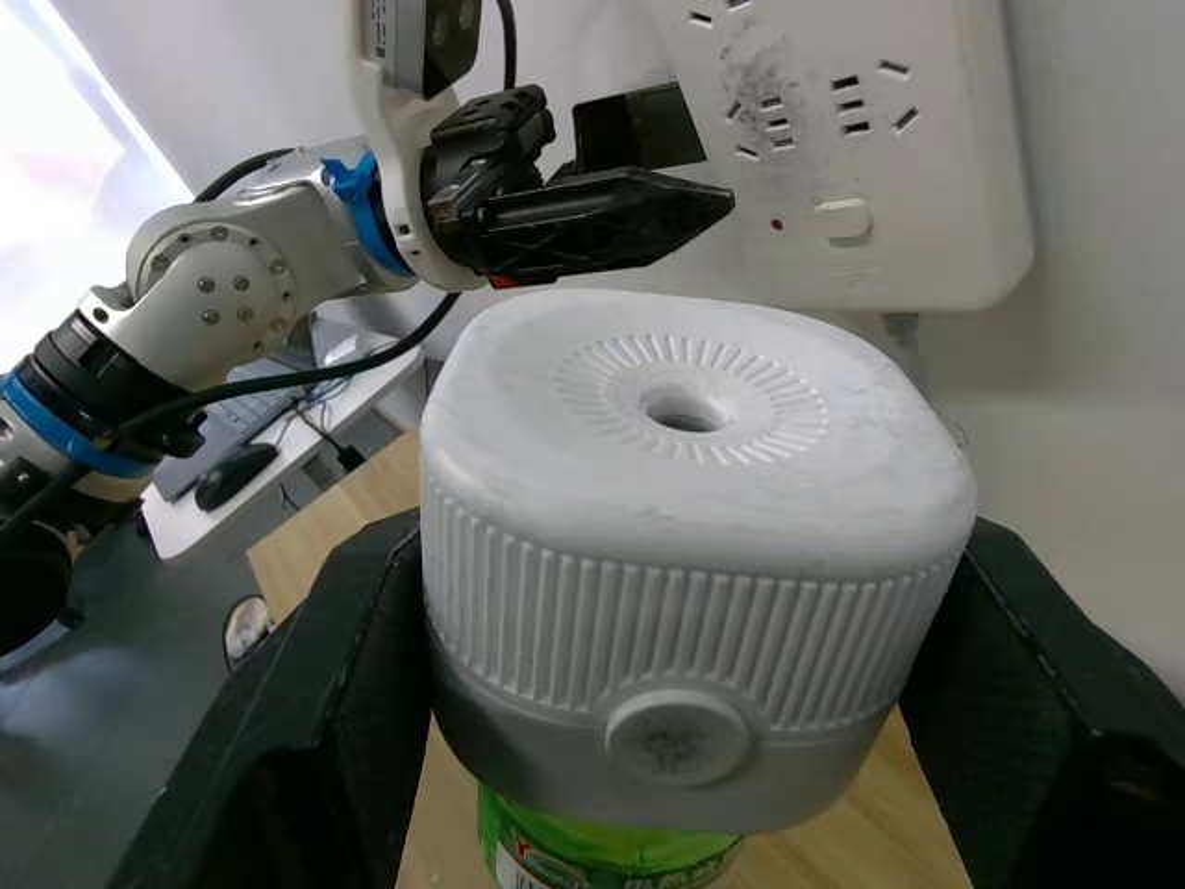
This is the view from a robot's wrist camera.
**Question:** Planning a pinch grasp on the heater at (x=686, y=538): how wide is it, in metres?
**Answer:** approx. 0.051 metres

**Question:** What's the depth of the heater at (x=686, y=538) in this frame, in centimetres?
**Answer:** approx. 6.1 centimetres

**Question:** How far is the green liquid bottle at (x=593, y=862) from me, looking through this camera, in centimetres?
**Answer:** approx. 8.6 centimetres

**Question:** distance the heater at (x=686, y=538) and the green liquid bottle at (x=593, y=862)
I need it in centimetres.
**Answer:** approx. 5.0 centimetres

